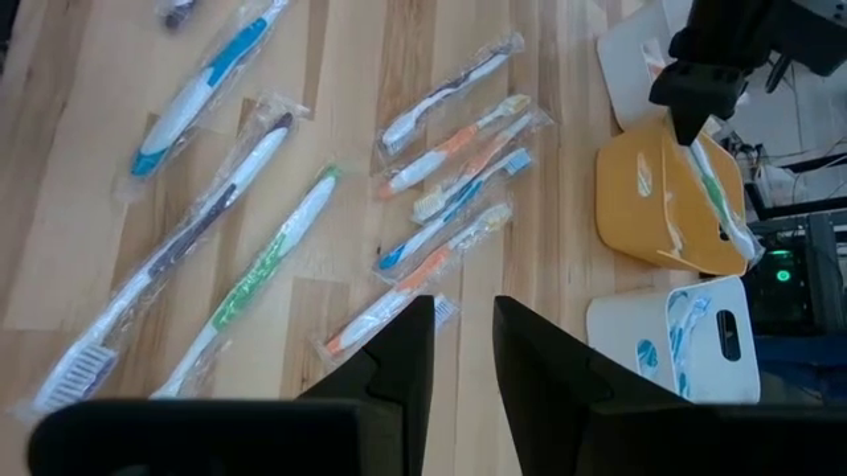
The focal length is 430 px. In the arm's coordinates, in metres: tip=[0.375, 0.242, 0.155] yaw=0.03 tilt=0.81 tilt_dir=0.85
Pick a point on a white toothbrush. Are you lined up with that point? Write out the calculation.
White toothbrush: at (516, 160)
Where the gripper would land if it went straight down: (270, 319)
Error right in the image ~ 0.195 m
Error up in the image ~ 0.135 m
Image right, in the arm's axes = (cos(yaw), sin(yaw)) = (cos(0.03), sin(0.03)) = (1.000, 0.030)
Image up, in the arm's axes = (-sin(yaw), cos(yaw)) = (-0.030, 1.000)
Move = error right * image right + error up * image up = 0.195 * (1.000, 0.030) + 0.135 * (-0.030, 1.000) = (0.191, 0.141) m
Target = tip + move = (0.375, 0.242) + (0.191, 0.141) = (0.566, 0.383) m
Length of the move = sqrt(0.191**2 + 0.141**2) = 0.237 m
Lined up (within 0.02 m)? 0.237 >= 0.02, so no
